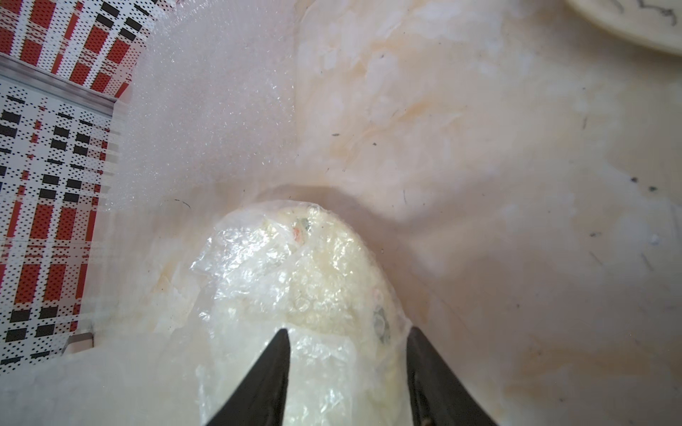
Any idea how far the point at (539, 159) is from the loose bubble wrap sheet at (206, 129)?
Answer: 32.0 cm
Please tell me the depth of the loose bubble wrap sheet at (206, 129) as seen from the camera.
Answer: 28.9 cm
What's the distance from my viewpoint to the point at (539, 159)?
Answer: 10.9 cm
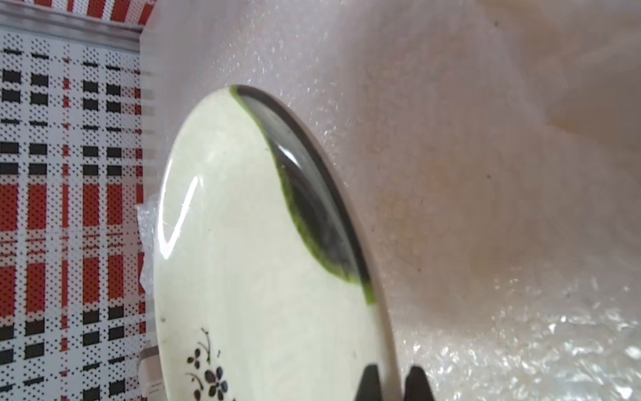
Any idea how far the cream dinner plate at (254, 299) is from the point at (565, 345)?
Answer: 11.8 cm
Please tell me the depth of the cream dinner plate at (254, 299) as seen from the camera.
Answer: 16.5 cm
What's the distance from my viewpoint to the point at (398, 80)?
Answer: 19.5 cm
